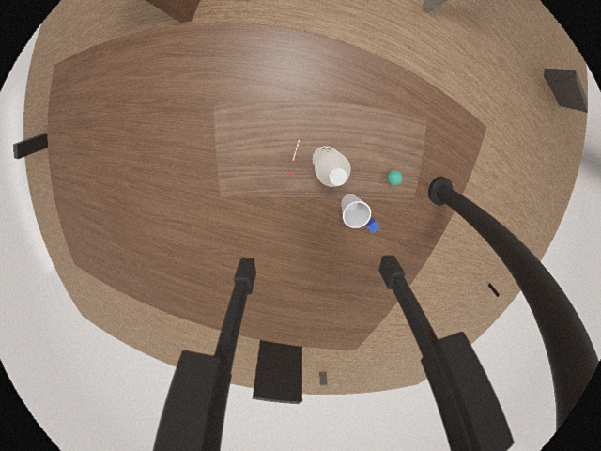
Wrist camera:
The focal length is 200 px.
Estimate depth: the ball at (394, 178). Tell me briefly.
Estimated at 47.5 cm.
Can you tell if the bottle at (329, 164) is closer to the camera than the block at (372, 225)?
yes
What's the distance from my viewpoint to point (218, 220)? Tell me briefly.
It's 57.3 cm away.
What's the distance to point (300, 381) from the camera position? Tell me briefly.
Its depth is about 154.0 cm.
